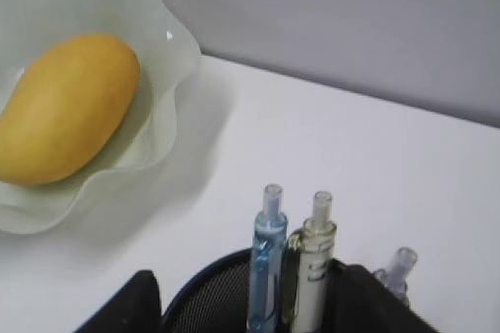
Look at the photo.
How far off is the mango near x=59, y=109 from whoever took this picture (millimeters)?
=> 278mm
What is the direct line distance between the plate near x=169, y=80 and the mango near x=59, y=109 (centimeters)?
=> 6.9cm
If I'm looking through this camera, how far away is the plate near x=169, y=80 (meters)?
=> 0.306m
